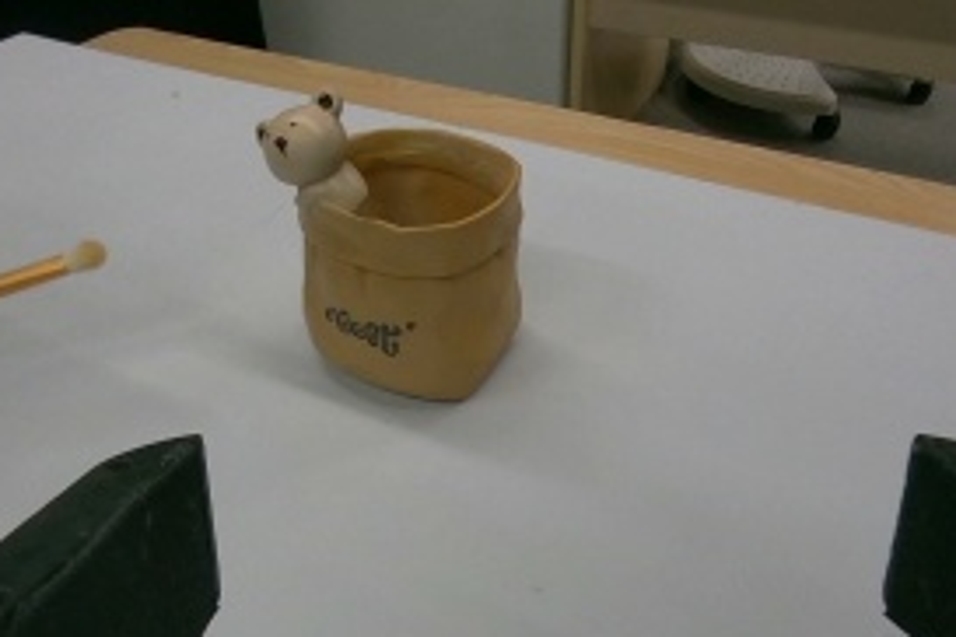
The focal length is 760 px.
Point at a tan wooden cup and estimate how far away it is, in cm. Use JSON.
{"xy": [414, 257], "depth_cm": 24.2}
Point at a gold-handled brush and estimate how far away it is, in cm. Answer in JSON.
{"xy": [82, 257], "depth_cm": 27.9}
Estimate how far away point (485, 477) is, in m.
0.26
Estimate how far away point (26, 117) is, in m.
0.49
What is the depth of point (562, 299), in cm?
33.5
